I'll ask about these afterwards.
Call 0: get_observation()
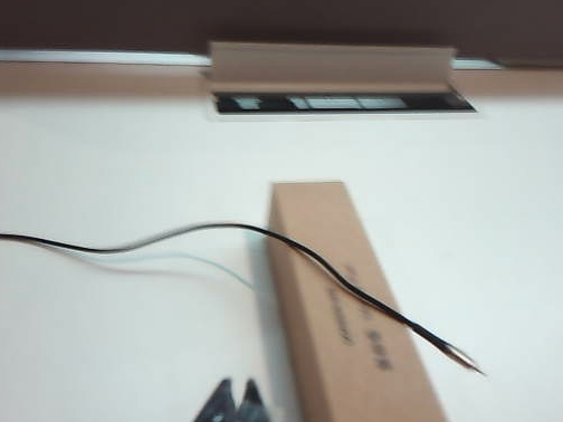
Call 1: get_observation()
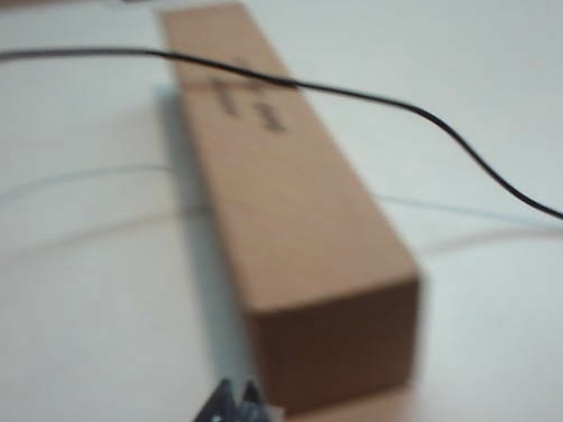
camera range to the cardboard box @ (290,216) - 20.4 centimeters
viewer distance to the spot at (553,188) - 31.5 centimeters
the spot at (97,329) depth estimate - 24.9 centimeters
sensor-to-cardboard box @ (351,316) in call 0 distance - 33.4 centimeters
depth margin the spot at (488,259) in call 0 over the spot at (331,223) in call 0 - 8.9 centimeters
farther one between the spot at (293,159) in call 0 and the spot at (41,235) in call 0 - The spot at (293,159) in call 0
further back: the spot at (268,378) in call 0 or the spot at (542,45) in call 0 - The spot at (542,45) in call 0
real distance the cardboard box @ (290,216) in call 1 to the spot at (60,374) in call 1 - 12.7 centimeters
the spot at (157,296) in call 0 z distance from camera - 41.2 centimeters
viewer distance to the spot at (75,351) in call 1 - 24.1 centimeters
